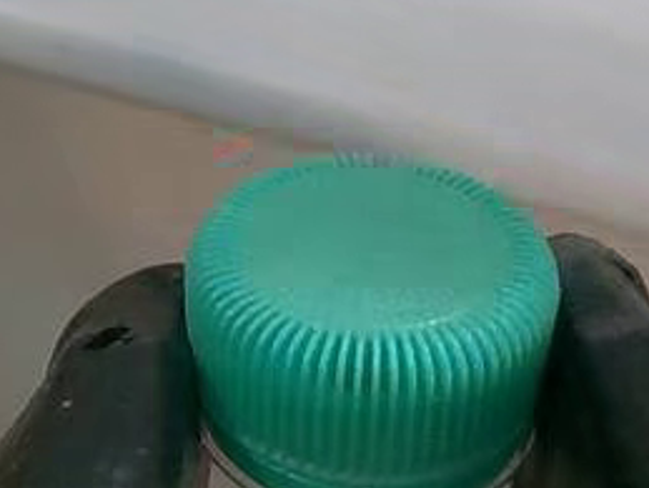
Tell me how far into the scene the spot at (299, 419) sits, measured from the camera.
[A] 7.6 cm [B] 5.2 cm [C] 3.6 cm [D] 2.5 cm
[A]

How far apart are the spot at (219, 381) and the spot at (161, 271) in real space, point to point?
1.9 cm.

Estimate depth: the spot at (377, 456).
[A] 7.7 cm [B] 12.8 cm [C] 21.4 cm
[A]

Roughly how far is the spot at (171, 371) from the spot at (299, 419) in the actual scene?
1.0 cm.

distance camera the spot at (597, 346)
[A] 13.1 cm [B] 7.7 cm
[B]

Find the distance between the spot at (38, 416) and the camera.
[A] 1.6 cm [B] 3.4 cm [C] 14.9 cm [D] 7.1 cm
[D]

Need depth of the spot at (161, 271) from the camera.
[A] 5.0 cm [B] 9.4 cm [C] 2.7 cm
[B]

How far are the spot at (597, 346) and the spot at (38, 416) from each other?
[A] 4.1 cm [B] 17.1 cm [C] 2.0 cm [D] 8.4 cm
[A]

